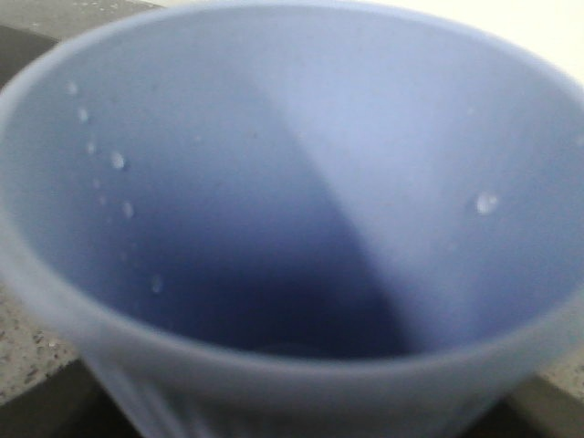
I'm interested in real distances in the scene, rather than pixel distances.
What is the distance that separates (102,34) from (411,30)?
5.5cm

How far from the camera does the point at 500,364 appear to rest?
6.0cm

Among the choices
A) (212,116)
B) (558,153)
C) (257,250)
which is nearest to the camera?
(558,153)

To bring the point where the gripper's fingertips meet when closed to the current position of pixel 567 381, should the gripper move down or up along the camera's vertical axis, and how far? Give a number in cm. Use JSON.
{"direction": "down", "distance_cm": 2.9}

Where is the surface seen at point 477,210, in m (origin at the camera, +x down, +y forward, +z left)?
(0.000, 0.082, -0.034)

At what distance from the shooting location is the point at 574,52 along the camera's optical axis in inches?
11.54

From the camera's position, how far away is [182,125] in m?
0.089

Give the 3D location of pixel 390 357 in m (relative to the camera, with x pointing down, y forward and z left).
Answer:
(0.027, 0.083, -0.019)

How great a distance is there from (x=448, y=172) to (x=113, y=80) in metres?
0.064

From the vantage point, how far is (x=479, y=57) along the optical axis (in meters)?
0.079

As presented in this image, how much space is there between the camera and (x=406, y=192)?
0.315 ft

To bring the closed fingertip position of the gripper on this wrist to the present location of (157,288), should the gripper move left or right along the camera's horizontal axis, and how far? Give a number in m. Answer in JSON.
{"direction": "left", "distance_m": 0.032}

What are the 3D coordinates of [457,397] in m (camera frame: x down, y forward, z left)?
(0.025, 0.060, -0.022)

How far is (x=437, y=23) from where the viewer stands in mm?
83

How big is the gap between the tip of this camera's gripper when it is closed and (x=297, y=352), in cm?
1.2

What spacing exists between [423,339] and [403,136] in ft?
0.139

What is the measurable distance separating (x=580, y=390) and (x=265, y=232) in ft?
0.433

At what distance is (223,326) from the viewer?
0.095m

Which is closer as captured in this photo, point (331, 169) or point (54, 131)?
point (54, 131)

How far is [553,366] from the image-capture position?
163 mm

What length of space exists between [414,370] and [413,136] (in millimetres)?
50

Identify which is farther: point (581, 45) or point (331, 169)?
point (581, 45)

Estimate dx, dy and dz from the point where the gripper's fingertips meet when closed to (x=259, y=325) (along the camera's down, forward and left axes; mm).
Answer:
(0, 5, 11)

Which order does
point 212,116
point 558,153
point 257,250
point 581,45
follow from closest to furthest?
1. point 558,153
2. point 212,116
3. point 257,250
4. point 581,45

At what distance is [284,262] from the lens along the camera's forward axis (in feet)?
0.374

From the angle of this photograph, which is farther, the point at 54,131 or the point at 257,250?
the point at 257,250
